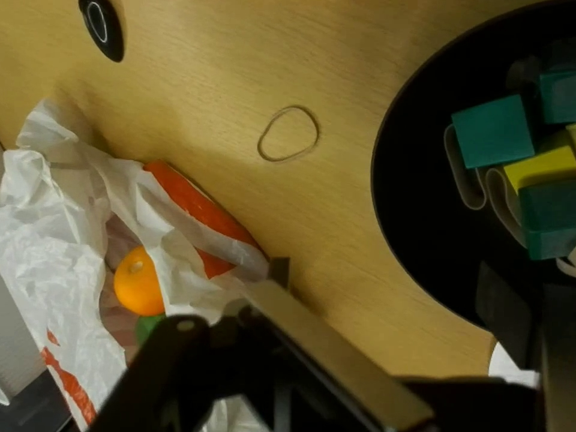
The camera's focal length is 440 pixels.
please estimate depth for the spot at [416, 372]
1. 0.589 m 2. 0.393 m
2. 0.393 m
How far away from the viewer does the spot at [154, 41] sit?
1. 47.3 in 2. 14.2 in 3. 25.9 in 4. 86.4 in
2. 14.2 in
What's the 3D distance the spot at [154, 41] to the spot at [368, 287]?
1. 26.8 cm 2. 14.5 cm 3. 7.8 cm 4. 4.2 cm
1. 26.8 cm
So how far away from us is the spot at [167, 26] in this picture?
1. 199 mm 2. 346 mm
2. 346 mm
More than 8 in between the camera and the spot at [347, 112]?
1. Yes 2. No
1. Yes
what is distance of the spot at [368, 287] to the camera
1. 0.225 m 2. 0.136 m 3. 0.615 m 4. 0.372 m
4. 0.372 m
